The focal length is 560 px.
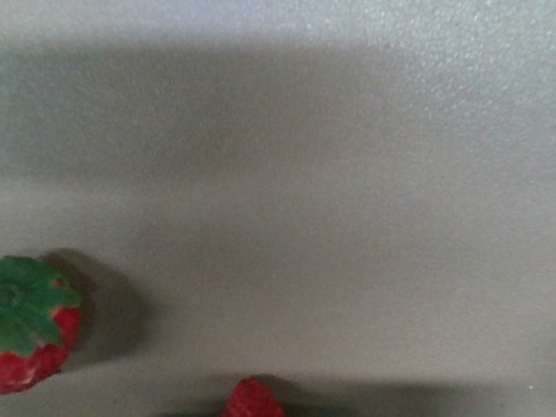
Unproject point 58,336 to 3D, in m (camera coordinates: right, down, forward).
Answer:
(-0.052, 0.030, 0.130)

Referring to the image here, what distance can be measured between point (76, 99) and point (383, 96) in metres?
0.071

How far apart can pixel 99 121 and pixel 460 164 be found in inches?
3.38

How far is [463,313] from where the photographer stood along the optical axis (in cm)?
14.1

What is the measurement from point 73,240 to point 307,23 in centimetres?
7.7

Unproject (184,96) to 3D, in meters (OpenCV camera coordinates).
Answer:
(-0.022, -0.026, 0.131)

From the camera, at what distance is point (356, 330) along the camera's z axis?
0.471 feet

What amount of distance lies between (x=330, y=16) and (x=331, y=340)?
79mm

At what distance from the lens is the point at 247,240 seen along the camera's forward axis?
0.139m

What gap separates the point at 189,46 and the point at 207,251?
1.91 inches

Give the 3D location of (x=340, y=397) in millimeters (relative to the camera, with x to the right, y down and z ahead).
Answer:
(17, 52, 149)

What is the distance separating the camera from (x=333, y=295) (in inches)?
5.57

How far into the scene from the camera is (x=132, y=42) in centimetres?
12.9

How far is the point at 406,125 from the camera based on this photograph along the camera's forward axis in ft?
0.427

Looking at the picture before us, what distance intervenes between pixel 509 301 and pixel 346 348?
44 mm

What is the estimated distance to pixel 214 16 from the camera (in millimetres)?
127

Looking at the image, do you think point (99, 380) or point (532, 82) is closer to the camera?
point (532, 82)

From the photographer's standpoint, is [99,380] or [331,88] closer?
[331,88]

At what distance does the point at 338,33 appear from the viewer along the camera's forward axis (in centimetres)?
12.6

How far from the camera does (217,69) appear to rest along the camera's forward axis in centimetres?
13.0

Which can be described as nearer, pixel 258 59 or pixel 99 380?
pixel 258 59
